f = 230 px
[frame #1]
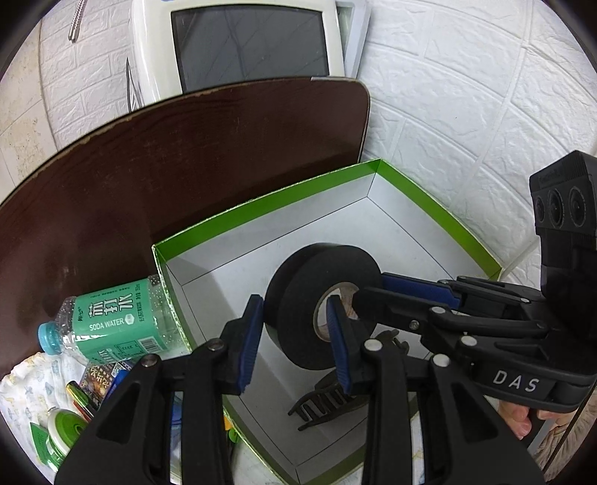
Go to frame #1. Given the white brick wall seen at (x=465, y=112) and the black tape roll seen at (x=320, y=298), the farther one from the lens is the white brick wall.
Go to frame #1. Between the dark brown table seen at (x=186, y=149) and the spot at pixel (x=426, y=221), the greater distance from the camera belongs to the spot at pixel (x=426, y=221).
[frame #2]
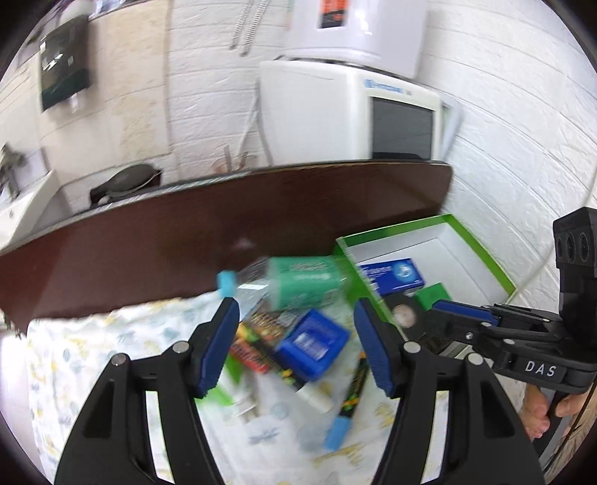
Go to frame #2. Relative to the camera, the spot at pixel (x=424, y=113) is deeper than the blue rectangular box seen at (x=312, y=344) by 4 in.
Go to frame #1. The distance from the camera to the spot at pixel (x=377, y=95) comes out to 9 in.
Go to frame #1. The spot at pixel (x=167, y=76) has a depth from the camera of 4 in.
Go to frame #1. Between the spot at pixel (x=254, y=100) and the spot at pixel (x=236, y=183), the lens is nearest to the spot at pixel (x=254, y=100).
